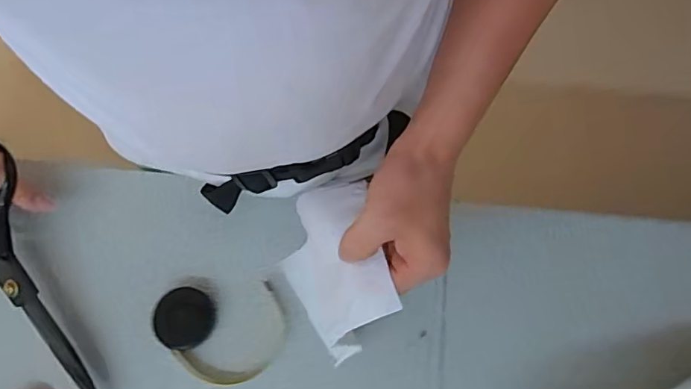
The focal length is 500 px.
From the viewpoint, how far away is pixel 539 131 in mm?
427

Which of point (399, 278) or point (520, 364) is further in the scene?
point (520, 364)

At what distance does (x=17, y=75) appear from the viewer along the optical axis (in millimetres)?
460

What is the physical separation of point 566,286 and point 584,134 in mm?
174

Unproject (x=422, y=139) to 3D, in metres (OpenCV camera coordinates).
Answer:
(0.049, -0.035, 0.325)

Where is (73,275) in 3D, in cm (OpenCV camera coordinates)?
(-26.4, 7.9, 48.6)

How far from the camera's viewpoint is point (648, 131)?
0.349m

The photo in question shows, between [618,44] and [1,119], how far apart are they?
509 millimetres

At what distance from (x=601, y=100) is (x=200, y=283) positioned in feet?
1.240

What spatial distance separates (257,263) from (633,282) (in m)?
0.365

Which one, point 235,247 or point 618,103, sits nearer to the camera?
point 618,103

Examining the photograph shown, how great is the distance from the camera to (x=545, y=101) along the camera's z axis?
1.360 feet

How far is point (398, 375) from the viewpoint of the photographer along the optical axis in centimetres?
45.5

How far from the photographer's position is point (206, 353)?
0.455 meters

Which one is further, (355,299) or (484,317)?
(484,317)

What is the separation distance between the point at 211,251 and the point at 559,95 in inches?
13.52

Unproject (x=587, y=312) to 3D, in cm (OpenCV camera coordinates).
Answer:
(23.3, 11.4, 48.6)

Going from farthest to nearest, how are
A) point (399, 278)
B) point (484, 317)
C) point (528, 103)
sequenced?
point (484, 317), point (528, 103), point (399, 278)

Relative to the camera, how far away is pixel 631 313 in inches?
19.09

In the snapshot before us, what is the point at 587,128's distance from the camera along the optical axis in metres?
0.388

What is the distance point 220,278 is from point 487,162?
278 mm

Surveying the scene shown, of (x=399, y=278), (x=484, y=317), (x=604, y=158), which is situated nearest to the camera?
(x=399, y=278)

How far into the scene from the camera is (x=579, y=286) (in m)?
0.494
